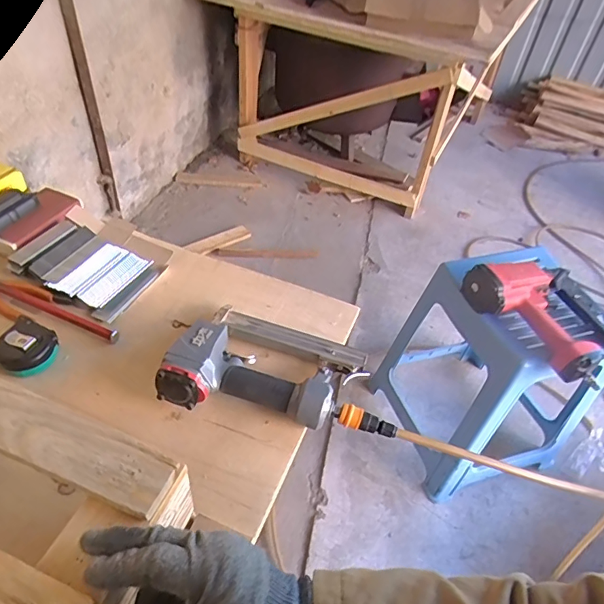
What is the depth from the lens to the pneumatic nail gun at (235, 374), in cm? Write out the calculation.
Edges: (168, 348), (336, 400)
Actual size across the view ≈ 21.5 cm
Size in the image = √((336 − 168)² + (400 − 348)²) = 176 px
Focal length ≈ 480 px
Depth = focal length × actual size / size in the image = 480 × 21.5 / 176 = 58.6 cm
